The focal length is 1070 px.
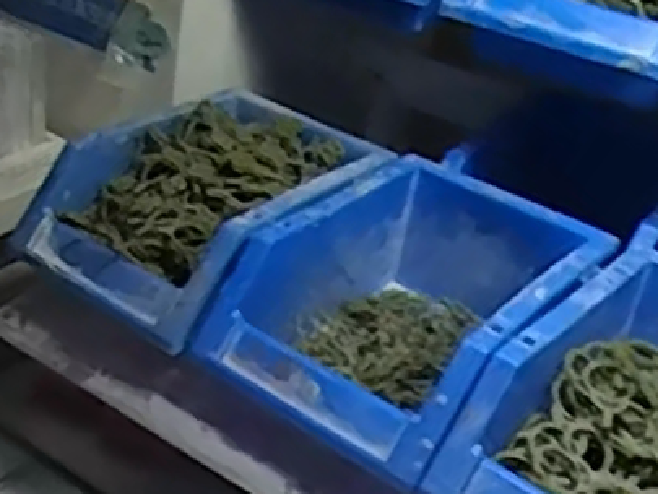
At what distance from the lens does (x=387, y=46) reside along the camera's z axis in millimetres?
779

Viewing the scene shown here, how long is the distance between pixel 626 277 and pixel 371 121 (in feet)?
1.088

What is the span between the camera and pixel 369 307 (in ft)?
1.842

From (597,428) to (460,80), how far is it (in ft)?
1.336

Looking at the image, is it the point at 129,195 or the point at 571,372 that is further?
the point at 129,195

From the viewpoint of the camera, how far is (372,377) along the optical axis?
0.518 m

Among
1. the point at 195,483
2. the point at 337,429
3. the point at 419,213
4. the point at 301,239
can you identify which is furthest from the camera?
the point at 195,483

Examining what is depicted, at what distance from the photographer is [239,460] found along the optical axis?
486 mm

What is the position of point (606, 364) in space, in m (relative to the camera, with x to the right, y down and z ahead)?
(0.122, 0.052, 0.495)

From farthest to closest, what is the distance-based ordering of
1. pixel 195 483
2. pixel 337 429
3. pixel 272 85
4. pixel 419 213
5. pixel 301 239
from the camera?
pixel 272 85, pixel 195 483, pixel 419 213, pixel 301 239, pixel 337 429

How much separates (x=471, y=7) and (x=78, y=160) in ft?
0.710

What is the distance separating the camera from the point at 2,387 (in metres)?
0.638

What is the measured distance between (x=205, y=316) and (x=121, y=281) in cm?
5.0

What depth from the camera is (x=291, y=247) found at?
0.513 meters

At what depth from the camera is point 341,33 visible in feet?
2.449

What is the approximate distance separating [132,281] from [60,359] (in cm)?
5.8

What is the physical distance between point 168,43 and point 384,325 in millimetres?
231

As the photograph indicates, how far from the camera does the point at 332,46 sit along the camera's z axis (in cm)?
75.1

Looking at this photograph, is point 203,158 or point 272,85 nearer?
point 203,158

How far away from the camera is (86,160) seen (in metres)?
0.555

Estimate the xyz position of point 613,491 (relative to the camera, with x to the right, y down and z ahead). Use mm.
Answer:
(111, 96, 444)

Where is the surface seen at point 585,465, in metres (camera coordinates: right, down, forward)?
(0.104, 0.089, 0.458)

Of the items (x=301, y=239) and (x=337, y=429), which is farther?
(x=301, y=239)
